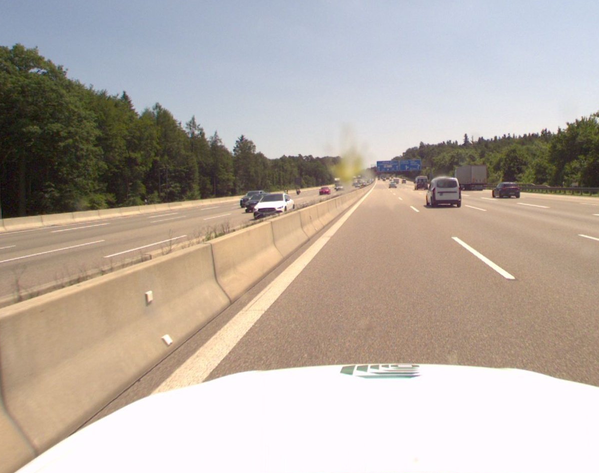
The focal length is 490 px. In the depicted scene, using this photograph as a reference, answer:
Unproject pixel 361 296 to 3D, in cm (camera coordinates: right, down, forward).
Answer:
(88, 78, 659)

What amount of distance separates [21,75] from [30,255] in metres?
55.4

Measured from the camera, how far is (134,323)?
456 cm

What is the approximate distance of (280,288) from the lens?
742 cm

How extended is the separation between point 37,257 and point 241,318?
1354 cm

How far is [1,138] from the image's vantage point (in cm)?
7788

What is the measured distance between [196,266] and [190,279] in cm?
27

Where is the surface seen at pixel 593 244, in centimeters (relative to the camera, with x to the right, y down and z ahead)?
(699, 23, 1063)

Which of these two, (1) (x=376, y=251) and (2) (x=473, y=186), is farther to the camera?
(2) (x=473, y=186)

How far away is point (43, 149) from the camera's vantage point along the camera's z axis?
6205 centimetres

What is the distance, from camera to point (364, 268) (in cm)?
881

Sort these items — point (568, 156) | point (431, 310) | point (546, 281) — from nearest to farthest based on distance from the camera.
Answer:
point (431, 310) → point (546, 281) → point (568, 156)

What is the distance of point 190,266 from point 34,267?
1023 centimetres

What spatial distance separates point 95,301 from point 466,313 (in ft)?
12.3

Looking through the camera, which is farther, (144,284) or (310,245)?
(310,245)

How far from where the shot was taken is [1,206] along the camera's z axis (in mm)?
79093

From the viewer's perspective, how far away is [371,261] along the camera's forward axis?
9433 millimetres

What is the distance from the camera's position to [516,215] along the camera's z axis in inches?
796

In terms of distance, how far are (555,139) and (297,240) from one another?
63.4 m

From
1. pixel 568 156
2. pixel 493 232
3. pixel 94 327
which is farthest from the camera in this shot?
pixel 568 156

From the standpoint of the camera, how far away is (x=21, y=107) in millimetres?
64578

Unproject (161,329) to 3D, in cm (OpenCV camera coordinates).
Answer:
(-119, 81, 479)

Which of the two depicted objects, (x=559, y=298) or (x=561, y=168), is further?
(x=561, y=168)
